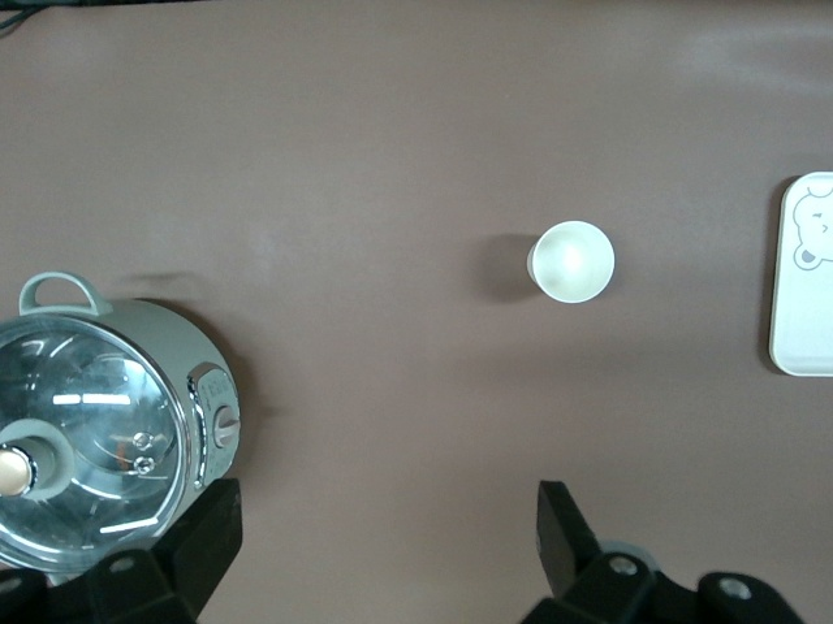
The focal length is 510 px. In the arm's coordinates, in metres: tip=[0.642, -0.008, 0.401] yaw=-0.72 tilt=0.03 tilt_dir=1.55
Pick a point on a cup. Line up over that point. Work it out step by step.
Cup: pixel (570, 260)
Where the gripper would land: (418, 348)
Error right in the image: about 0.157 m
Error up in the image: about 0.094 m
Image right, in the arm's axes = (cos(yaw), sin(yaw)) = (cos(-0.72), sin(-0.72)) = (0.752, -0.659)
Image up, in the arm's axes = (-sin(yaw), cos(yaw)) = (0.659, 0.752)
Move = error right * image right + error up * image up = 0.157 * (0.752, -0.659) + 0.094 * (0.659, 0.752) = (0.180, -0.033) m
Target = tip + move = (0.642, -0.008) + (0.180, -0.033) = (0.822, -0.041) m
Distance to move = sqrt(0.180^2 + (-0.033)^2) = 0.183 m
Lined up before moving (within 0.02 m)? 0.183 >= 0.02, so no
